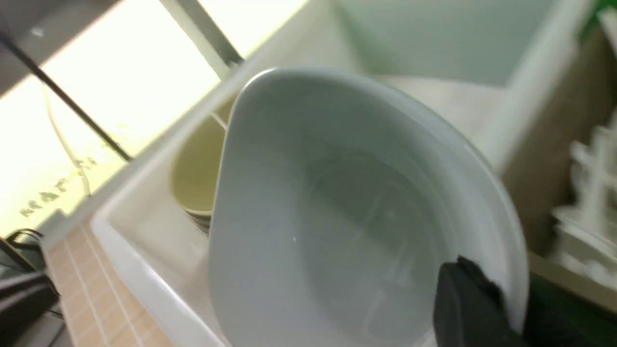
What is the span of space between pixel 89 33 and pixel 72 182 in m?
0.300

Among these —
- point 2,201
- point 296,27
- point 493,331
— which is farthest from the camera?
point 2,201

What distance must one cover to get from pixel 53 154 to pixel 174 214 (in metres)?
0.458

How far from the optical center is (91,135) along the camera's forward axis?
0.896m

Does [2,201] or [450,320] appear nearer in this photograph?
[450,320]

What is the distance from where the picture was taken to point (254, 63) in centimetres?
63.1

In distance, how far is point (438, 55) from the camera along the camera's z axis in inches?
23.62

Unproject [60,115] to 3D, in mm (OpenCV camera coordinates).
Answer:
(-501, -129, 855)

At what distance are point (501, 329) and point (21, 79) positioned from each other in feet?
3.116

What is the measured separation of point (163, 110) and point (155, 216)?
0.459 m

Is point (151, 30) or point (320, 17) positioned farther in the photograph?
point (151, 30)

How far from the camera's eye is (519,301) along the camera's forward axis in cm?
9.2

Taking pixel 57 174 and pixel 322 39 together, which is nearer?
pixel 322 39

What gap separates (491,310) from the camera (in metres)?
0.091

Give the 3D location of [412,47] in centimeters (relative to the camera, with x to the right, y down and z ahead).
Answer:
(13.5, -19.0, 62.4)

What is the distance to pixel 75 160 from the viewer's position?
88.3cm

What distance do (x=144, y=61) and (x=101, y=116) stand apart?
14.3cm

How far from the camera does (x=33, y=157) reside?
0.857m

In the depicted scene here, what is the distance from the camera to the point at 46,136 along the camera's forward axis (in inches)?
33.85

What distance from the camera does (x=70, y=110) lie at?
2.826 feet

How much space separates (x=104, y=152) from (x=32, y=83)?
0.179m

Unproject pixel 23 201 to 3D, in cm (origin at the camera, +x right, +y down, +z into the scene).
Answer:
(-58.0, 3.9, 86.5)

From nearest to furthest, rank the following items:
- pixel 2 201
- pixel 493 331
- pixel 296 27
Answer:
pixel 493 331 < pixel 296 27 < pixel 2 201
